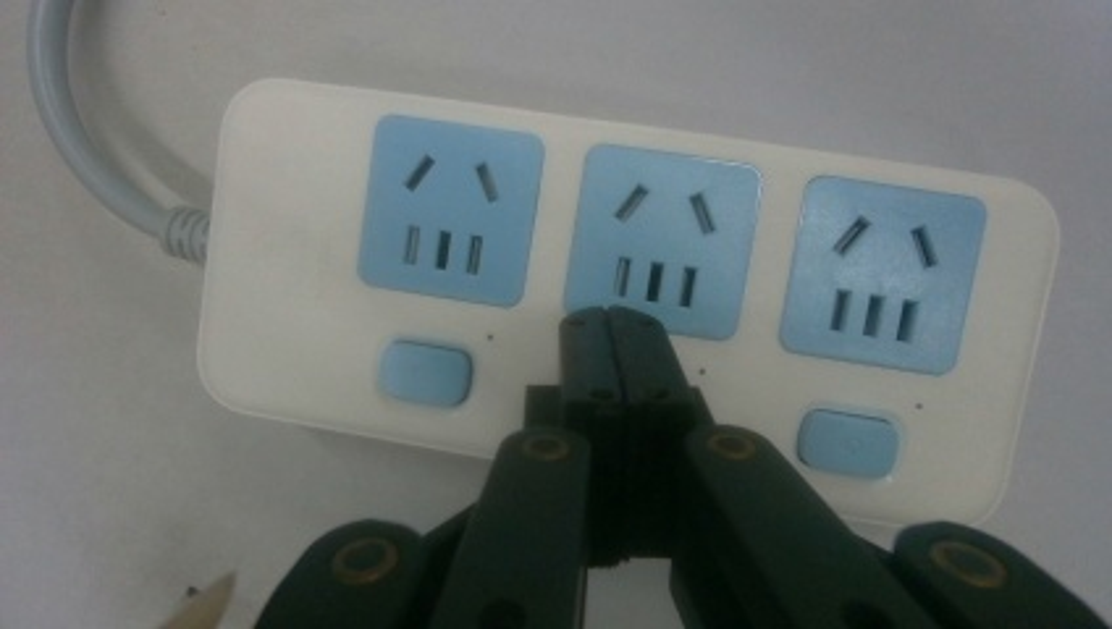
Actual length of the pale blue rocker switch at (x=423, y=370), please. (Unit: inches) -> 0.7 inches
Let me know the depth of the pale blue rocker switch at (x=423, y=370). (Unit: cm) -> 11.3 centimeters
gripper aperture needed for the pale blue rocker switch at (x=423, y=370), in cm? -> 1.2 centimeters
